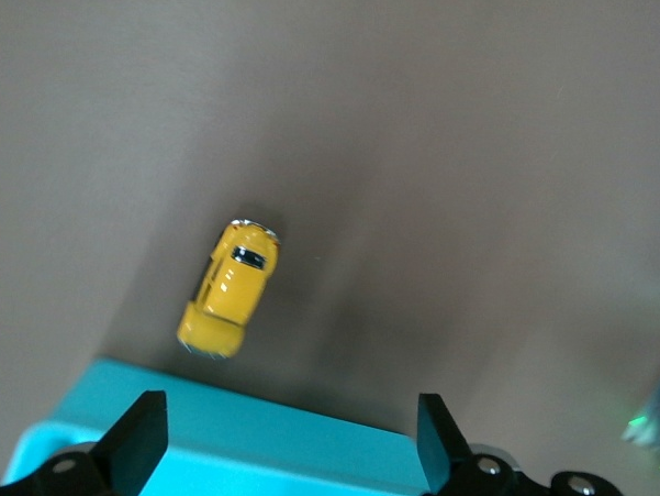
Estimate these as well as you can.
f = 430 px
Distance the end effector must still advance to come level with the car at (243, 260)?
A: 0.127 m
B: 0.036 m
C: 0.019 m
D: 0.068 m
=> A: 0.127 m
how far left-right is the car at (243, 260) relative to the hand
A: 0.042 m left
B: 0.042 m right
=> A: 0.042 m left
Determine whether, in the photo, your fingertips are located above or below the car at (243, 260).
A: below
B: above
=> A: below
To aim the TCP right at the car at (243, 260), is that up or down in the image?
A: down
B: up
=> B: up
